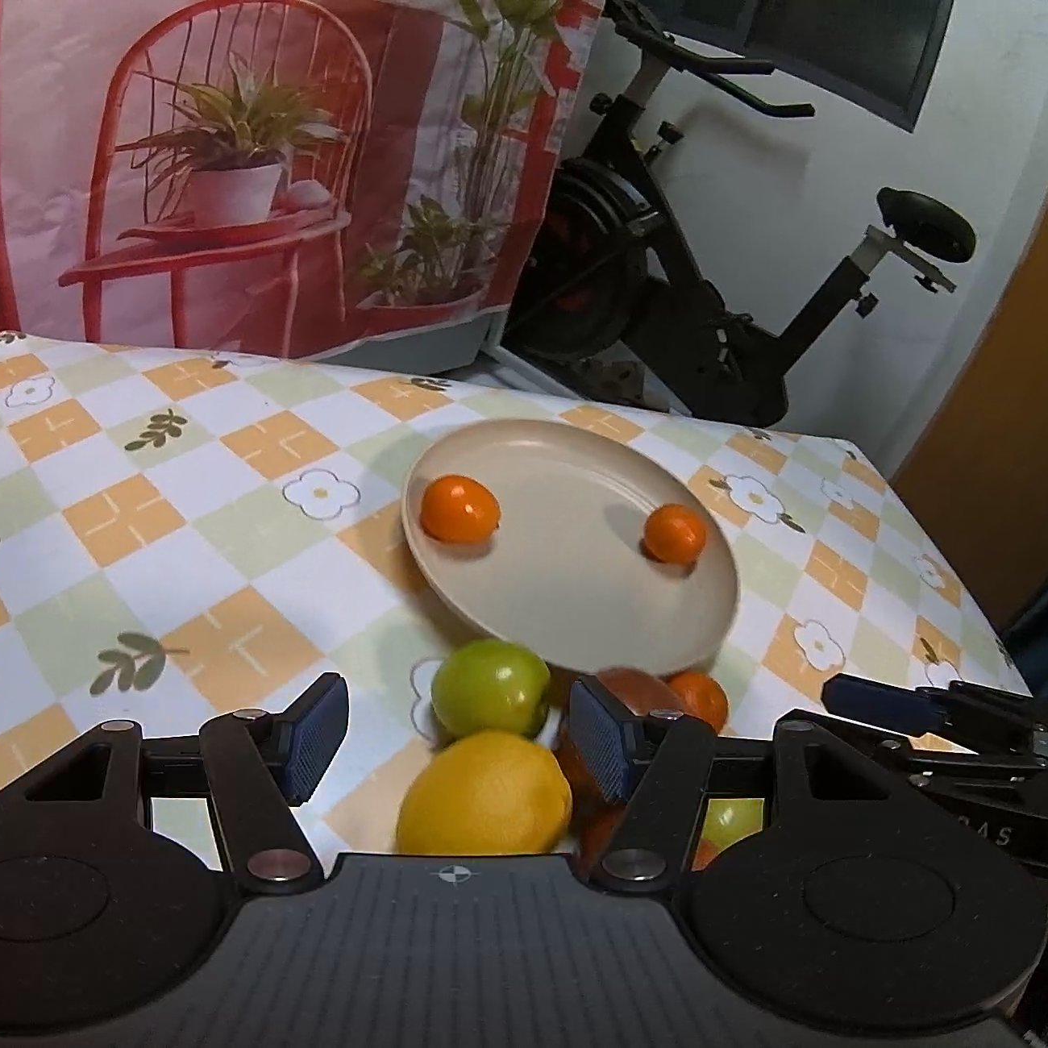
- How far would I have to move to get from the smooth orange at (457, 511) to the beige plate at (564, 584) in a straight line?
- 7.0 centimetres.
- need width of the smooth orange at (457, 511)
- 4.1 centimetres.
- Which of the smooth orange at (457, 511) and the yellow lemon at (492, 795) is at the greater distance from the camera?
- The smooth orange.
